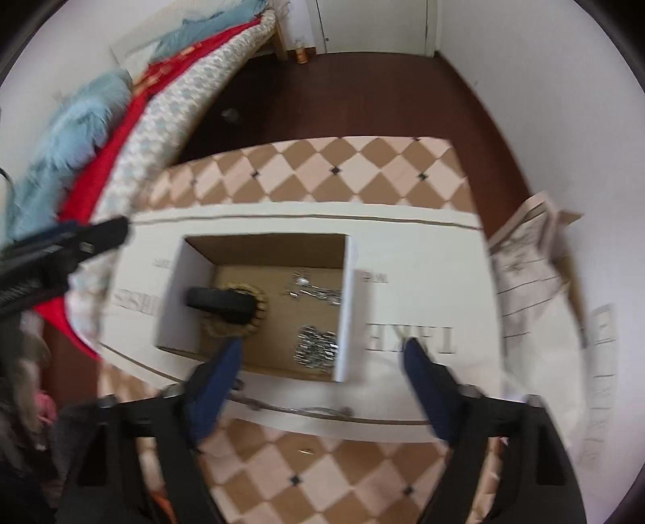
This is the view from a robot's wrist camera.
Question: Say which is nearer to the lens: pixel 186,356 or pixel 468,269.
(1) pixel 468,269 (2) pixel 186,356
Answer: 2

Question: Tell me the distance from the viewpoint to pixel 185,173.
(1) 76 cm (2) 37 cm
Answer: 2

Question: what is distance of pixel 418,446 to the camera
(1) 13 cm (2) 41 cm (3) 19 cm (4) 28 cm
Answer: 3

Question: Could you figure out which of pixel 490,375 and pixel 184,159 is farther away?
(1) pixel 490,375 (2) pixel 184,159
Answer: 2

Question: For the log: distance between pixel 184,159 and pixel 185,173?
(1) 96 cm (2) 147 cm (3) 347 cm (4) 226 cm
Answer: 1

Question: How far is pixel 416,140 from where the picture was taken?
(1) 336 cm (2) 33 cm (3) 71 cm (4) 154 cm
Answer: 2

